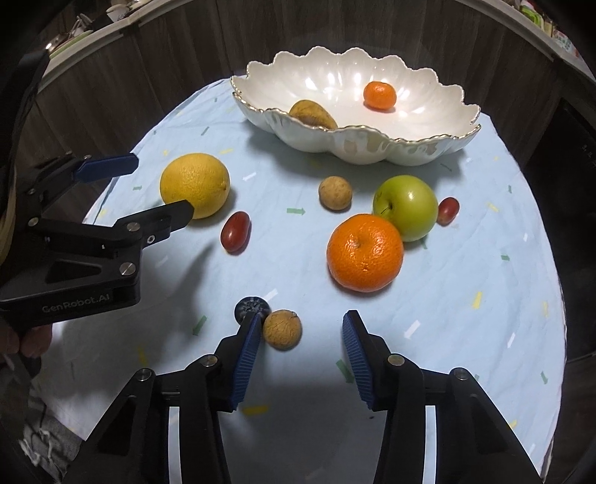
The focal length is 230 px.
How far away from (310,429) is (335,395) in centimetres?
2.6

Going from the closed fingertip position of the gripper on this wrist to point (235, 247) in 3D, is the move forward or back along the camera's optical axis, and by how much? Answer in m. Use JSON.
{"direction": "forward", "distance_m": 0.026}

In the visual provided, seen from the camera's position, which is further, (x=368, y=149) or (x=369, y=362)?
(x=368, y=149)

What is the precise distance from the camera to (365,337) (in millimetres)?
94

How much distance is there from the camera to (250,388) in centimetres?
11.8

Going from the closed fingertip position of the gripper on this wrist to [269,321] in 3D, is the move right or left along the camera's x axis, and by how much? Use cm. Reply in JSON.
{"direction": "left", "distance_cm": 1.9}

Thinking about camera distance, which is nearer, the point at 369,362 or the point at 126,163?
the point at 369,362

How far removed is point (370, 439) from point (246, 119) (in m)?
0.341

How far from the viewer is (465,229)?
0.530 ft

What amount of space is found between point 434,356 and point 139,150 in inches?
15.72

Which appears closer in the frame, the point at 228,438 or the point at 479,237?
the point at 228,438

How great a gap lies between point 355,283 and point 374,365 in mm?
56

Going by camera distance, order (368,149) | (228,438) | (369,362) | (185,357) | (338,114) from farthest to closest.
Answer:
1. (338,114)
2. (368,149)
3. (185,357)
4. (228,438)
5. (369,362)

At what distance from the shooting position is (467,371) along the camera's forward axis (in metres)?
0.063

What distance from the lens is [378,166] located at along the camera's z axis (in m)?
0.199

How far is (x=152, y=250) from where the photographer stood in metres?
0.167

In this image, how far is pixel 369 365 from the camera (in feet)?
0.252

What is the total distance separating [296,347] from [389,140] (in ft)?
0.483

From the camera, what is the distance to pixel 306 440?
10.2 cm

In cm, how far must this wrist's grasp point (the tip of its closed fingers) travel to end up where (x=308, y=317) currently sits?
1.0

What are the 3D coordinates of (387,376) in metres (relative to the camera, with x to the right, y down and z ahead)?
(0.031, 0.044, 0.071)

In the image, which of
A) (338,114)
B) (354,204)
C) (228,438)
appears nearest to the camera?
(228,438)

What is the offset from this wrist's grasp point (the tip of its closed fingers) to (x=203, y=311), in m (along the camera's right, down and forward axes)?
(-0.067, 0.000, 0.013)

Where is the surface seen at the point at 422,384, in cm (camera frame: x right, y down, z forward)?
(4.1, 4.3, 6.1)

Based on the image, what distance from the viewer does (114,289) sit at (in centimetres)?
7.1

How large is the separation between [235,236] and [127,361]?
129 mm

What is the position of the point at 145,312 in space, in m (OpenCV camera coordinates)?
(-0.118, 0.042, 0.142)
